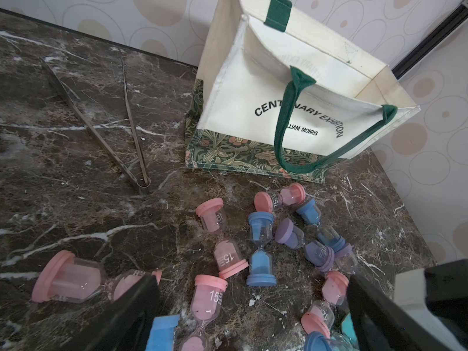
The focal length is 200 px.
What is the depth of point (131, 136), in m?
0.325
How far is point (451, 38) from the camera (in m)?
0.595
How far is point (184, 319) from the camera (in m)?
0.244
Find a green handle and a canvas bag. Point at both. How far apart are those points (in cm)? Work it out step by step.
Green handle: pixel (302, 81), depth ~ 21.1 cm
Canvas bag: pixel (288, 94), depth ~ 22.1 cm
Difference across the image ~ 1.6 cm
Depth difference = 22.1 - 21.1 = 1.0 cm
Straight-line distance = sqrt(difference across the image**2 + depth difference**2) = sqrt(1.6**2 + 1.0**2) = 1.9 cm
